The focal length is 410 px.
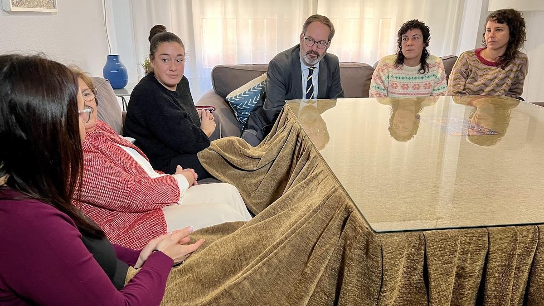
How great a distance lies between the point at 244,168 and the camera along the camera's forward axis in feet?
6.53

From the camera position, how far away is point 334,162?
1.24m

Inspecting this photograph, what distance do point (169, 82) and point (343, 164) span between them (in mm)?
1130

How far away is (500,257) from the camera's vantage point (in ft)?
3.02

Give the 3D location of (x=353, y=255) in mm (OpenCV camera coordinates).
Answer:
(177, 220, 893)

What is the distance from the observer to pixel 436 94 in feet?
9.27

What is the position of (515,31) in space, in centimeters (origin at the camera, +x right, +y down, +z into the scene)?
(165, -83, 280)

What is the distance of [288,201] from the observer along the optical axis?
49.8 inches

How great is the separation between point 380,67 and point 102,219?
2187mm

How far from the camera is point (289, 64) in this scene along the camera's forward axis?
2654mm

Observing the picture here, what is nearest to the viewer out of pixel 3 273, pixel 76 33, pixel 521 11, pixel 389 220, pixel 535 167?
pixel 3 273

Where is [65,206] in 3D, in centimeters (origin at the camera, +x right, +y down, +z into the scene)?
(-38, 10, 75)

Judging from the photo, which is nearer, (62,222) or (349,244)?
(62,222)

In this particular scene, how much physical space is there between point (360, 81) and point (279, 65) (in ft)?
2.99

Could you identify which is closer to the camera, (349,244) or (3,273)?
(3,273)

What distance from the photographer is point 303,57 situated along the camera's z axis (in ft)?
8.65

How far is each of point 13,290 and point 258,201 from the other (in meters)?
1.25

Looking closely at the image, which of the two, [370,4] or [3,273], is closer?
[3,273]

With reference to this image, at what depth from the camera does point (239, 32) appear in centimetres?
396

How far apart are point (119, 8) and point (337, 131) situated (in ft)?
9.50

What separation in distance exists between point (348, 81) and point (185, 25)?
1.64 meters

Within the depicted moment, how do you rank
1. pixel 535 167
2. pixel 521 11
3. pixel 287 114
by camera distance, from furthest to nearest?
pixel 521 11
pixel 287 114
pixel 535 167

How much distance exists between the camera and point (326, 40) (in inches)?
101
